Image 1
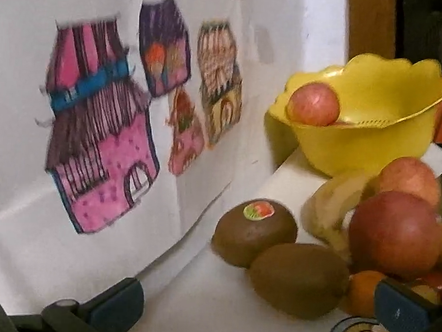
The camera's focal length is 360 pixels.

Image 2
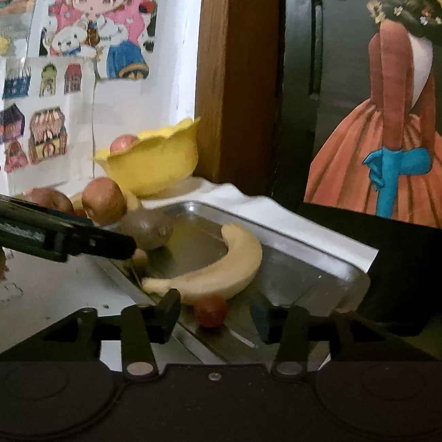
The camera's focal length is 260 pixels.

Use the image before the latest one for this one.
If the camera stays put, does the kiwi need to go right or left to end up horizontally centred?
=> left
